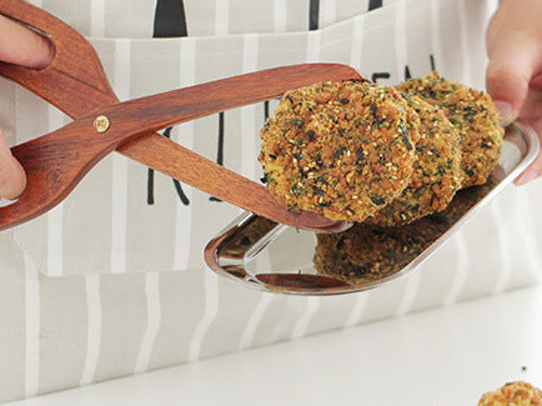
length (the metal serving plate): 0.181 m
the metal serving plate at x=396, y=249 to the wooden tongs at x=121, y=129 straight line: 0.160 m
